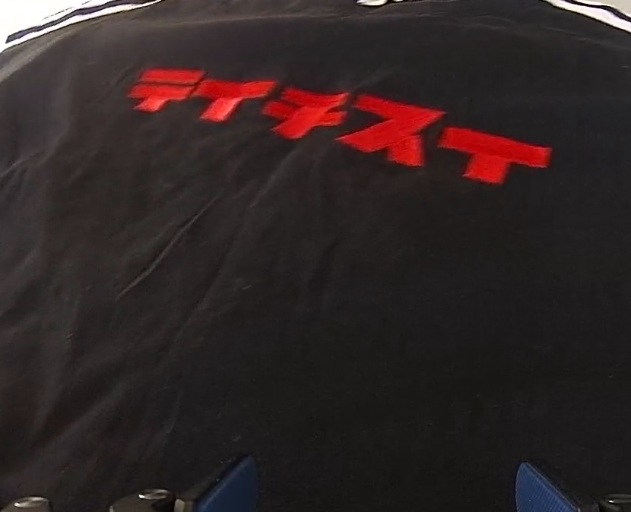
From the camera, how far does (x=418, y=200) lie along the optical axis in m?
0.21

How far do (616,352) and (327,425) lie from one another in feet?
0.33

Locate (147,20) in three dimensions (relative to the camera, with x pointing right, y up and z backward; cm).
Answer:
(-11.0, 15.3, -33.2)

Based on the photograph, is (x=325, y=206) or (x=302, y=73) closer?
(x=325, y=206)

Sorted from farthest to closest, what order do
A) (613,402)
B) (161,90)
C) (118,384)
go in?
1. (161,90)
2. (118,384)
3. (613,402)

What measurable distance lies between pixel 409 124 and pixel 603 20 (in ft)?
0.48

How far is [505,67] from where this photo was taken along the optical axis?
248 mm

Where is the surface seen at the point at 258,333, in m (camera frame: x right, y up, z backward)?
(-0.020, -0.026, -0.194)

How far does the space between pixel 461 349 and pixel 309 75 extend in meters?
0.16

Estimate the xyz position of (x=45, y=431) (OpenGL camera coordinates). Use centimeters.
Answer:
(-10.2, -6.1, -18.5)

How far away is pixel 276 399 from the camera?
0.589 ft

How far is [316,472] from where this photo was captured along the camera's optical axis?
16.3 centimetres

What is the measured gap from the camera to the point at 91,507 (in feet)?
0.55

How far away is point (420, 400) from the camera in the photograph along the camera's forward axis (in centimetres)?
17.1

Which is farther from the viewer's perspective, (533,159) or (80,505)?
(533,159)

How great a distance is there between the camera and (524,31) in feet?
0.86

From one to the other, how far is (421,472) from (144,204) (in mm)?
160

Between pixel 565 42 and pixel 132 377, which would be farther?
pixel 565 42

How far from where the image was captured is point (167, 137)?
0.855 feet

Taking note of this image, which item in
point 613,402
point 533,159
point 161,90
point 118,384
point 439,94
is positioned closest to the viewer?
point 613,402

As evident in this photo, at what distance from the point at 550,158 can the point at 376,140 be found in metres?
0.07

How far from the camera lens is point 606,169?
209 millimetres

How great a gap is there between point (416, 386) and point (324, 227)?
7.2 cm
